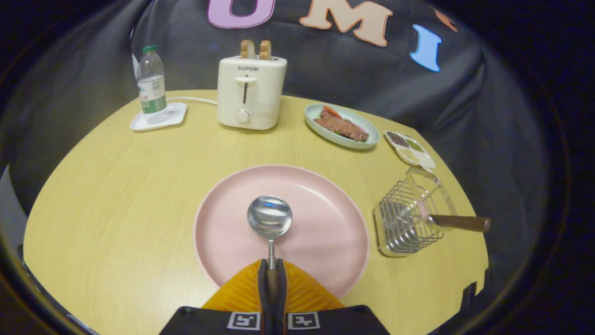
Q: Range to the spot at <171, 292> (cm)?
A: 11.7
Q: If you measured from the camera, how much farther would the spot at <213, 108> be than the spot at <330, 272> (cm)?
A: 25.8
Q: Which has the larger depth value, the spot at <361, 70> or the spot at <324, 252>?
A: spot at <361, 70>
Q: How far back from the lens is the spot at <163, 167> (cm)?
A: 24.8
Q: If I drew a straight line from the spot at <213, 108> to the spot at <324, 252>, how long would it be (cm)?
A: 45.2
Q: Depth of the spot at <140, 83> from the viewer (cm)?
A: 24.6
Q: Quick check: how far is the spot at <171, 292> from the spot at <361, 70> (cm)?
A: 88.3
